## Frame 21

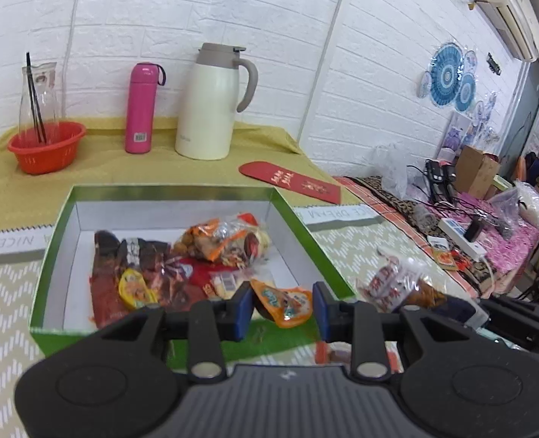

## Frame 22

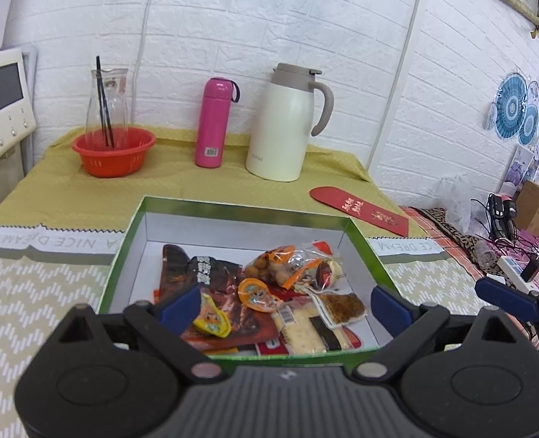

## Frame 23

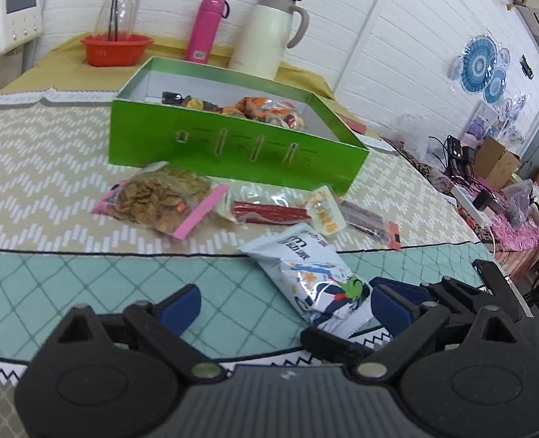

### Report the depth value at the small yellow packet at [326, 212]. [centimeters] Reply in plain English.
About 27.6cm.

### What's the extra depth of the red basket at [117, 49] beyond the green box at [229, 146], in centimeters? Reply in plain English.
Around 18.5cm, I think.

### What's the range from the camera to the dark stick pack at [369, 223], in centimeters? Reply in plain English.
30.3cm, roughly.

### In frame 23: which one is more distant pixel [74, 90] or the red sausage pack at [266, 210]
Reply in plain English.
Pixel [74, 90] lies farther out.

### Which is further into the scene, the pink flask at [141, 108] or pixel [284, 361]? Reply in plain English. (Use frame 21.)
Looks like the pink flask at [141, 108].

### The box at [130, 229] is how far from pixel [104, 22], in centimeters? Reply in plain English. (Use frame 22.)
About 53.4cm apart.

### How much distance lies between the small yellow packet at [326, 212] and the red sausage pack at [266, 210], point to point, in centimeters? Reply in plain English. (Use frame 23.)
Around 6.0cm, point to point.

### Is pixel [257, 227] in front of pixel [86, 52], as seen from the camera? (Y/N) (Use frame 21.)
Y

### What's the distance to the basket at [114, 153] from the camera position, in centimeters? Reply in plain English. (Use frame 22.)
I'd say 44.0cm.

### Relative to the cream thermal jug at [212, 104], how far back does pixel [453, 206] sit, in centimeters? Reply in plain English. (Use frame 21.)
By about 43.4cm.

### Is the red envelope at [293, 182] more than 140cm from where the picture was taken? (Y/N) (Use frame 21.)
N

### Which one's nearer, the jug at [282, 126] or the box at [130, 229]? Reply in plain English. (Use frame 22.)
The box is the nearer one.

